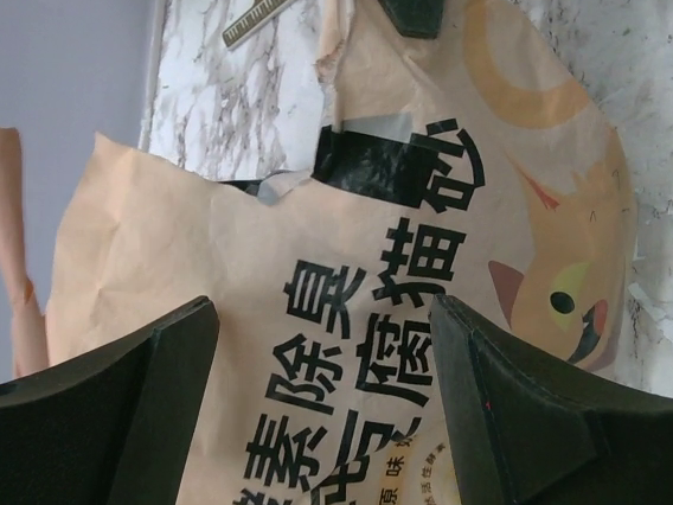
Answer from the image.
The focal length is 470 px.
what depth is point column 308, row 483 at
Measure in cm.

Approx. 15.0 cm.

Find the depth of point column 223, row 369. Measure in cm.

Approx. 14.4 cm.

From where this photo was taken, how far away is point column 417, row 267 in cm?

Approx. 14.6 cm.

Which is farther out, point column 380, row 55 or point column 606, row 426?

Point column 380, row 55.

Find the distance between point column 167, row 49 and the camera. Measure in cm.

Approx. 55.9 cm.

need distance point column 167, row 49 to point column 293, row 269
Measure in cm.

Approx. 52.3 cm.

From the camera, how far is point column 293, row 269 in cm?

Approx. 14.1 cm.

